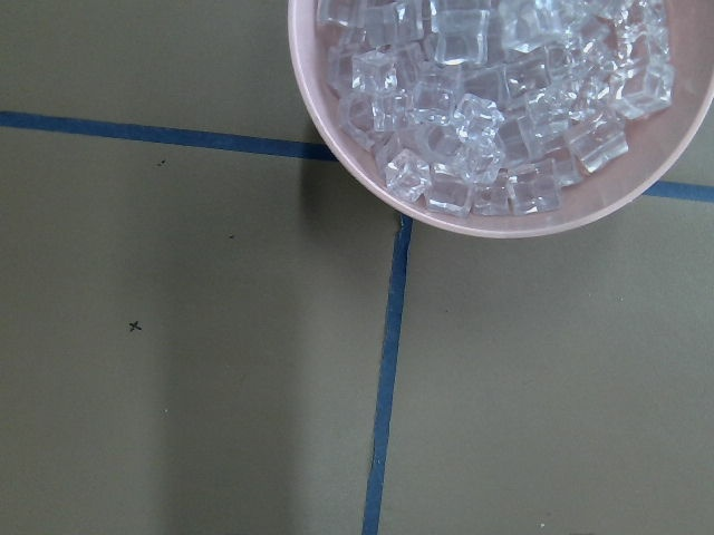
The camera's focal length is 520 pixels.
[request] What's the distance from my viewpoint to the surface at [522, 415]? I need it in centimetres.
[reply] Roughly 34.0cm from the viewpoint.
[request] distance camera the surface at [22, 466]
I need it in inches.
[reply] About 13.4in.
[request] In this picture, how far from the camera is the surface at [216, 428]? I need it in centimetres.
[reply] Depth: 34.0cm.
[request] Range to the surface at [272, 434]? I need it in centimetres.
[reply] Looks like 34.0cm.
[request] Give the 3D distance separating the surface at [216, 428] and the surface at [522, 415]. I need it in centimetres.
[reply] Looks like 20.1cm.
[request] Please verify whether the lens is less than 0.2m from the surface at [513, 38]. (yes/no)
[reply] no
